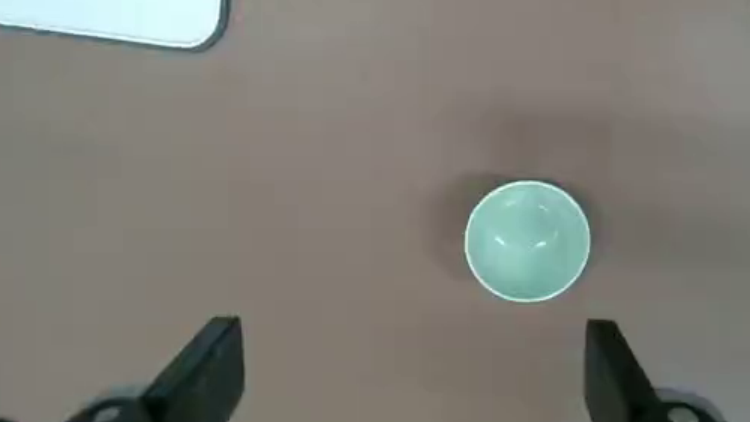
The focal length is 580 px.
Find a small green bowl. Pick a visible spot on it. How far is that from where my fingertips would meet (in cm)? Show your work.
Where the fingertips would meet: pixel (417, 329), depth ≈ 15.6 cm
Small green bowl: pixel (527, 230), depth ≈ 59.4 cm
Ahead = object depth − fingertip depth = 59.4 − 15.6 = 43.8 cm
Right of the fingertips ≈ 8.9 cm
Down from the fingertips ≈ 4.1 cm
Straight-line distance = √(ahead² + right² + down²) = √(43.8² + 8.9² + 4.1²) = 44.9 cm
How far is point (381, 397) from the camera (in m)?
0.640
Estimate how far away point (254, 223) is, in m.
0.617
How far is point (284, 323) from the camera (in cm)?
63.1
